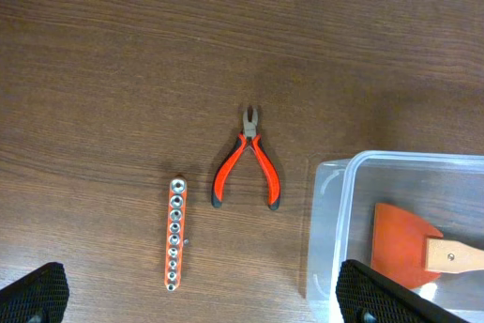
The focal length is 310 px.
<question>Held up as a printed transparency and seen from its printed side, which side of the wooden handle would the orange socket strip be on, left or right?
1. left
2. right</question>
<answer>1. left</answer>
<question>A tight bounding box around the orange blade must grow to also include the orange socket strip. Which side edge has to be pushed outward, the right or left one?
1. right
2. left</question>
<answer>2. left</answer>
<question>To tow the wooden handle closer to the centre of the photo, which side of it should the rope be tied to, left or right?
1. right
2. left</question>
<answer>2. left</answer>
